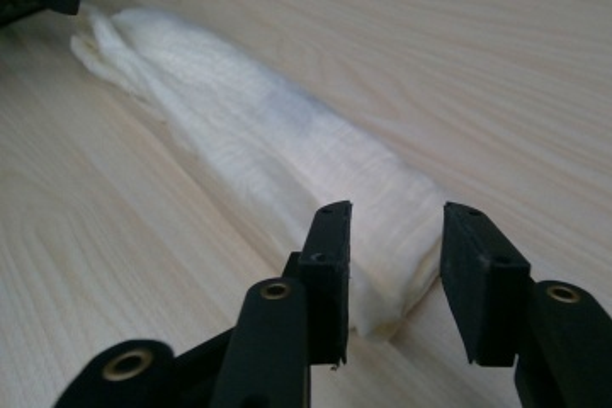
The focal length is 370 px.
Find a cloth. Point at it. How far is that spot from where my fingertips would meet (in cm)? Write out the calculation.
Where the fingertips would meet: pixel (388, 232), depth ≈ 11.2 cm
Cloth: pixel (281, 143), depth ≈ 18.2 cm
Forward = object depth - fingertip depth = 18.2 - 11.2 = 7.0 cm
Right of the fingertips ≈ -4.7 cm
Down from the fingertips ≈ -3.9 cm
Total distance = √(forward² + right² + down²) = √(7.0² + (-4.7)² + (-3.9)²) = 9.3 cm
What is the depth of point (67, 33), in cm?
29.6
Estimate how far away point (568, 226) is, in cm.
15.7
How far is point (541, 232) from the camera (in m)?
0.157
